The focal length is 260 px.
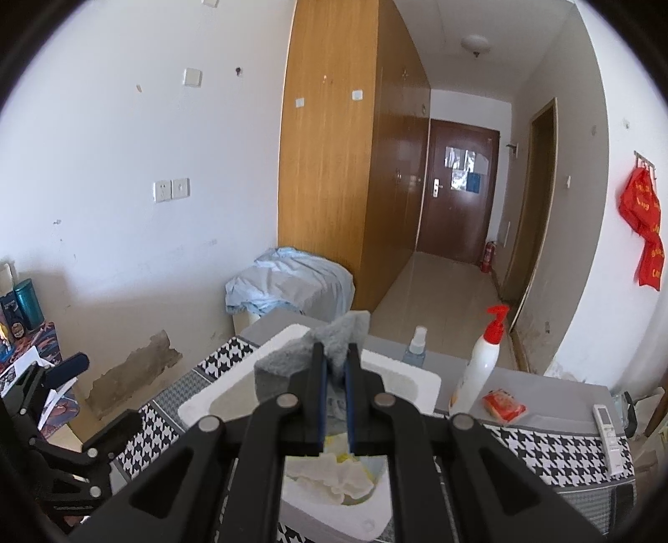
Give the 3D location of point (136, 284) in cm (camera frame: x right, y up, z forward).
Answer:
(-81.9, 0.0, 82.5)

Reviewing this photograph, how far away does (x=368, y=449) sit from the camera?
2.46 inches

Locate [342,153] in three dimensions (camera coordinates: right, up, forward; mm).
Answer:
(43, 711, 1269)

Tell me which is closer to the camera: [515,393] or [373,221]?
[515,393]

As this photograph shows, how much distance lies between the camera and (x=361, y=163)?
4.097 feet

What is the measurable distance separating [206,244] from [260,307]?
413 mm

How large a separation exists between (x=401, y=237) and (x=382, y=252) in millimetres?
721

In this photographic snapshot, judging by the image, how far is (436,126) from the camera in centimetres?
293.4

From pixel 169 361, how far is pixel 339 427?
1.271 meters

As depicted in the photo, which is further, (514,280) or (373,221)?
(514,280)

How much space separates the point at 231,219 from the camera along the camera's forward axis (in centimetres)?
124.7

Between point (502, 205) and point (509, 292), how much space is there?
4.730 ft

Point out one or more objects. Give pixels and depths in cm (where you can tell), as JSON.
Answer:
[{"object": "red packet", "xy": [503, 404], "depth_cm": 33.4}, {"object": "small spray bottle", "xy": [416, 347], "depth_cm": 37.0}, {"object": "grey cloth", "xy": [330, 338], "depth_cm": 12.6}, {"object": "remote", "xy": [606, 422]}, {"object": "box", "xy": [234, 397], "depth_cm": 20.3}]

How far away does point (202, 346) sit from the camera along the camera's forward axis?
1244mm

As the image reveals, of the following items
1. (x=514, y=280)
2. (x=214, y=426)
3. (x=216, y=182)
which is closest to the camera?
(x=214, y=426)

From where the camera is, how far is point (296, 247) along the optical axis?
5.351 feet

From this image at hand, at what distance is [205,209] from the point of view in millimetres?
1075

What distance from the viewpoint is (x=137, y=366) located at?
0.866 m
